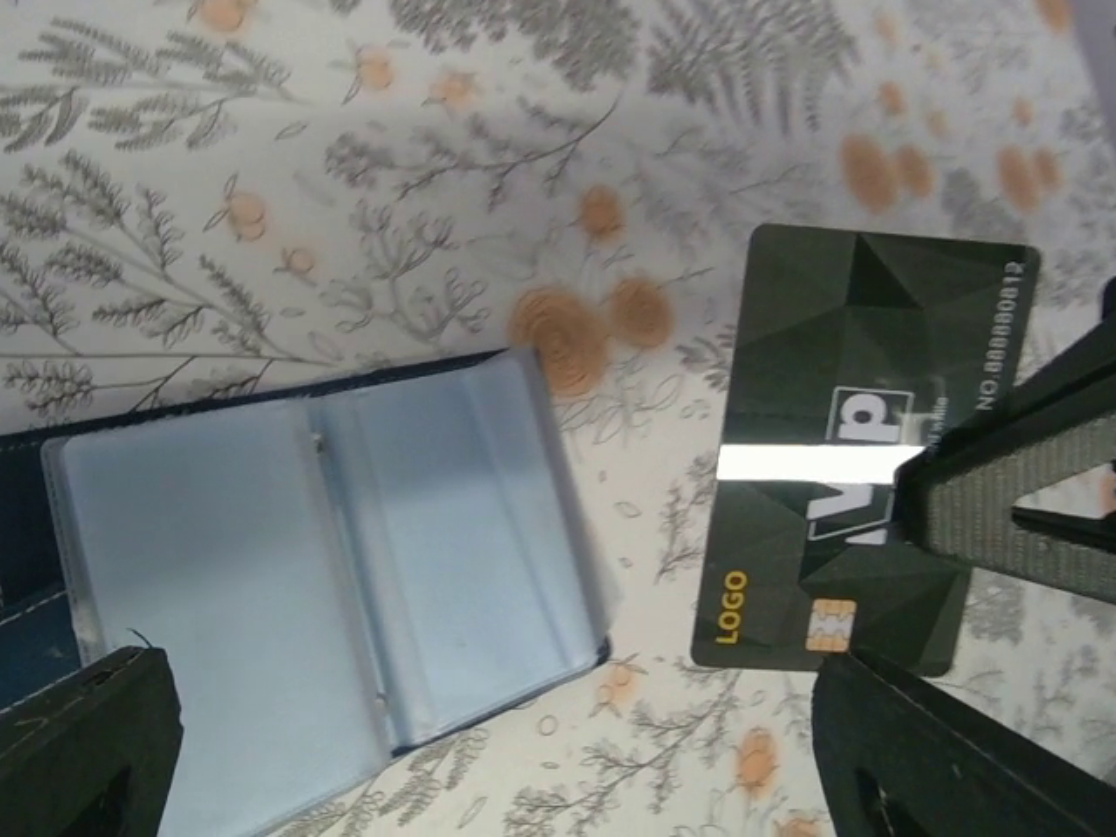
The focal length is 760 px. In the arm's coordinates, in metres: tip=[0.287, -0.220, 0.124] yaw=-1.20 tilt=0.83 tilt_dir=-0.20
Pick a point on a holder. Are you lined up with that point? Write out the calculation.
Holder: pixel (300, 541)
Going straight down, the gripper lands at: (289, 646)
Gap right in the image ≈ 0.001 m
Gap up in the image ≈ 0.025 m
Image right, in the arm's axes = (cos(yaw), sin(yaw)) = (cos(-1.20), sin(-1.20)) = (0.362, -0.932)
Image up, in the arm's axes = (-sin(yaw), cos(yaw)) = (0.932, 0.362)
Move = gap right × image right + gap up × image up = 0.001 × (0.362, -0.932) + 0.025 × (0.932, 0.362) = (0.024, 0.008) m
Target = tip + move = (0.287, -0.220) + (0.024, 0.008) = (0.311, -0.212) m
Distance to move = √(0.024² + 0.008²) = 0.025 m
Lined up (within 0.02 m)? 0.025 ≥ 0.02, so no
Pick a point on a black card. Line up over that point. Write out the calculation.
Black card: pixel (841, 384)
Going straight down, the gripper lands at: (289, 646)
Gap right in the image ≈ 0.071 m
Gap up in the image ≈ 0.047 m
Image right, in the arm's axes = (cos(yaw), sin(yaw)) = (cos(-1.20), sin(-1.20)) = (0.362, -0.932)
Image up, in the arm's axes = (-sin(yaw), cos(yaw)) = (0.932, 0.362)
Move = gap right × image right + gap up × image up = 0.071 × (0.362, -0.932) + 0.047 × (0.932, 0.362) = (0.070, -0.049) m
Target = tip + move = (0.287, -0.220) + (0.070, -0.049) = (0.357, -0.269) m
Distance to move = √(0.070² + (-0.049)²) = 0.085 m
Lined up to begin with (within 0.02 m)? 0.085 ≥ 0.02, so no
